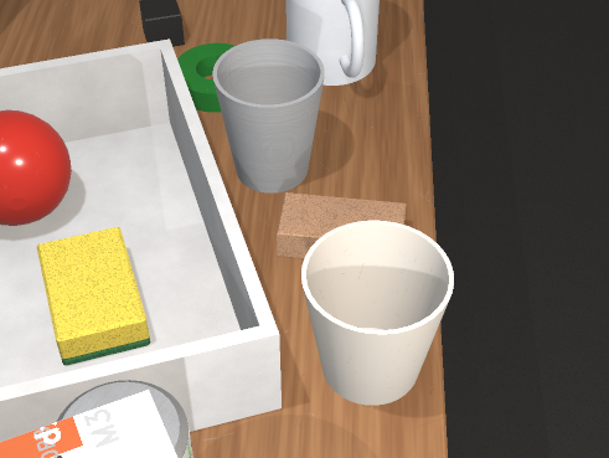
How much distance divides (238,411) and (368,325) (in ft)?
0.359

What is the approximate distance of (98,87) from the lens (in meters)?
0.790

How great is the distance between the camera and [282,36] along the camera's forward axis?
36.26 inches

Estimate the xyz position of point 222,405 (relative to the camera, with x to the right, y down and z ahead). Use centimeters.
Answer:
(-5.0, 10.7, 62.2)

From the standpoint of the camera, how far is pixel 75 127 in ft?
2.655

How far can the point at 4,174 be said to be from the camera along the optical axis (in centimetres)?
69.6

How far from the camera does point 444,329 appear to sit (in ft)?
5.499

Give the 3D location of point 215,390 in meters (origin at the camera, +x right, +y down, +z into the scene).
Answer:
(-0.053, 0.096, 0.609)

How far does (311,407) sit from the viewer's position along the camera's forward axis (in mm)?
643

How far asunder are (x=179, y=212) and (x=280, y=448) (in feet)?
0.710

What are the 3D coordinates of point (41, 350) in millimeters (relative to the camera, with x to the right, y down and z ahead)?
(-172, 80, 672)

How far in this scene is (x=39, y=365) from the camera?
66.3 centimetres

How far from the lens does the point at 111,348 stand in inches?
26.20

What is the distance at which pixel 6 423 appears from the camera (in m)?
0.572
